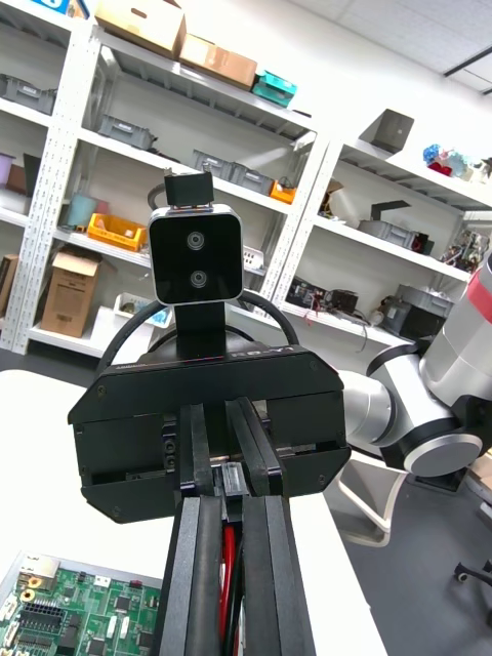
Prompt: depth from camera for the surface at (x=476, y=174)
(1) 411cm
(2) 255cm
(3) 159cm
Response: 2

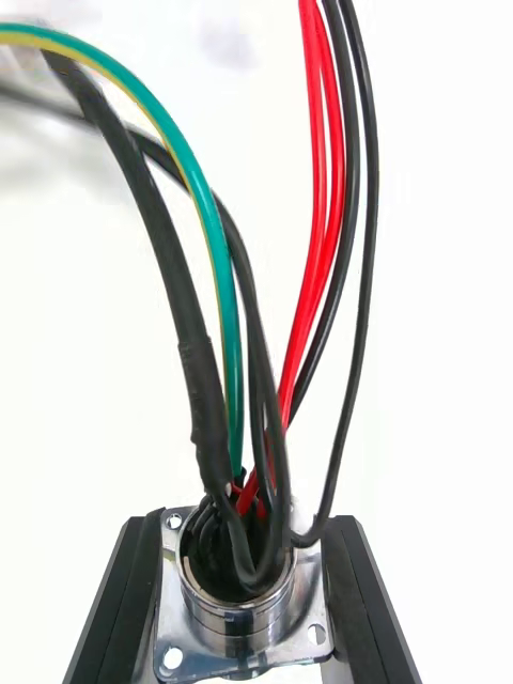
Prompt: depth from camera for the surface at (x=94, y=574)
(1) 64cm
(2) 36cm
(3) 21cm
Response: 3

